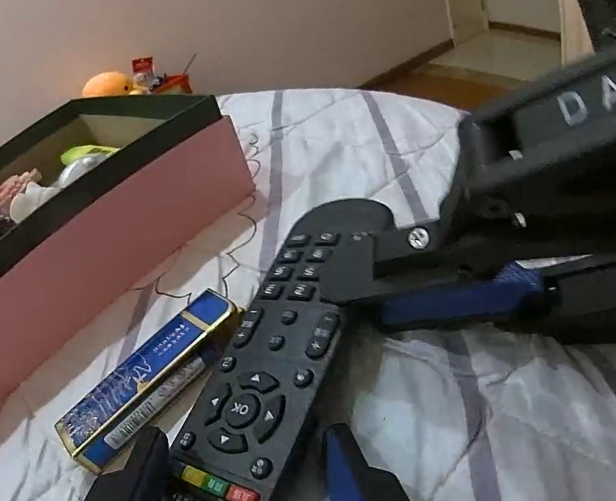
Compared with the orange plush toy at (112, 83), is the black remote control at (252, 400) farther from the camera? No
How far is point (364, 26) from where the picture was taken? (Unit: centimeters) That's 208.3 centimeters.
Roughly how far is the orange plush toy at (112, 83) from the black remote control at (252, 400) in the actual scene? (Unit: centimeters) ~118.3 centimeters
Can you tell how far point (113, 90) is from the camera? (Unit: centimeters) Its depth is about 104.4 centimeters.
between point (161, 458) and point (79, 407) which is further from camera That would be point (79, 407).
